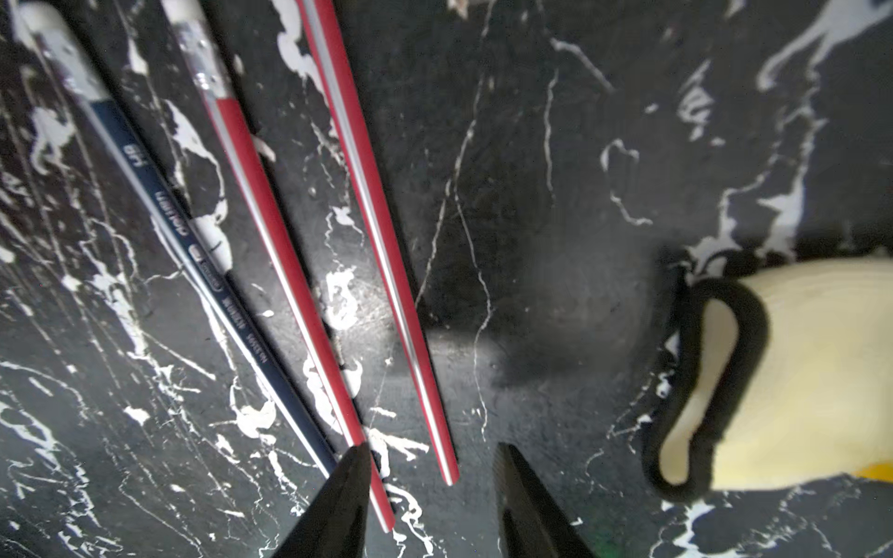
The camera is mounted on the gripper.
What left-right and up-down translation of the end effector aligns it with the black strap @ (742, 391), leaving depth alone? Give it in centimeters. Round it. Just the number. Count right and up as positive. -> +8, +3
From where this photo was taken, how far away is the black strap? Give it in centimeters. Round it. Just the number. -> 8
